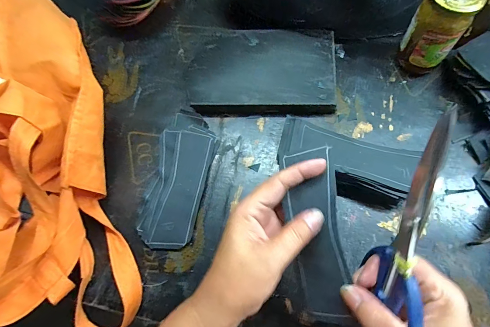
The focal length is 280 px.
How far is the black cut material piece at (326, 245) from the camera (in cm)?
25.2
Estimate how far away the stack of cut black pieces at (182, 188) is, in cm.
36.2
